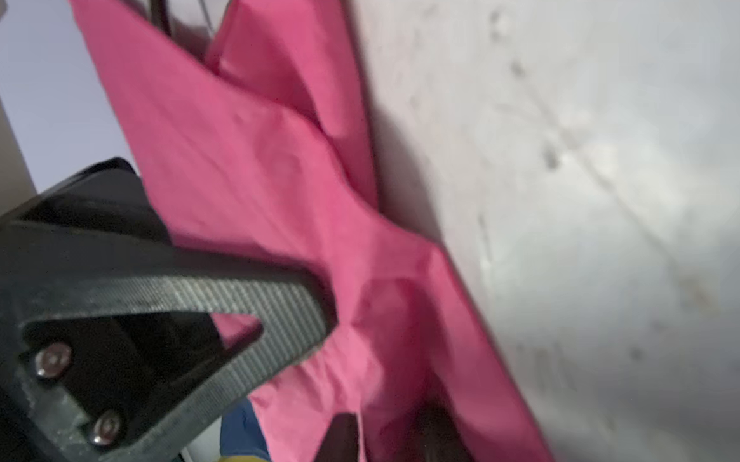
1. Less than 0.04 m from the camera: is that where the surface at (x=296, y=336) is?
no
2. How far does the camera sit from the surface at (x=277, y=246)?
Its depth is about 0.090 m.
3. Could you estimate how far the surface at (x=121, y=407) is from the camera?
0.114 m from the camera.
4. If I'm looking through this camera, how far away is the surface at (x=331, y=71)?
It's 0.064 m away.
5. Quick check: how far is the surface at (x=331, y=71) from the surface at (x=366, y=52)?
0.006 m
6. How far are the surface at (x=244, y=193) and the surface at (x=299, y=160) from each other?
I'd say 0.016 m.
7. How much distance separates the camera from the surface at (x=366, y=52)?
0.065 m from the camera.
